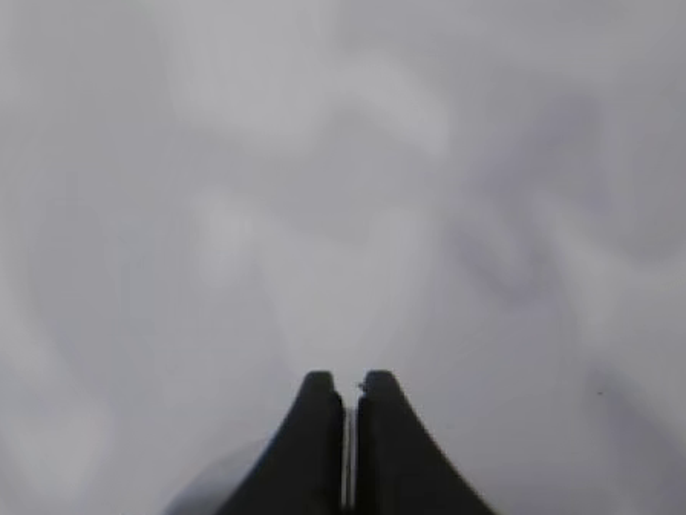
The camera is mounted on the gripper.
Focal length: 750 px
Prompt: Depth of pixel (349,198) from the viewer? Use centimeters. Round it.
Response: 20 cm

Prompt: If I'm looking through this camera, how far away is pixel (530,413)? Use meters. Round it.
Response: 0.18 m

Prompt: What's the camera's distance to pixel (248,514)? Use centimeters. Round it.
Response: 8 cm

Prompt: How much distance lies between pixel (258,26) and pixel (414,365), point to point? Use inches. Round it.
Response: 4 in

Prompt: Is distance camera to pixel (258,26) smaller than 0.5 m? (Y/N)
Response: Y

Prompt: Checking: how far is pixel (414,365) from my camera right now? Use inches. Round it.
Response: 8 in

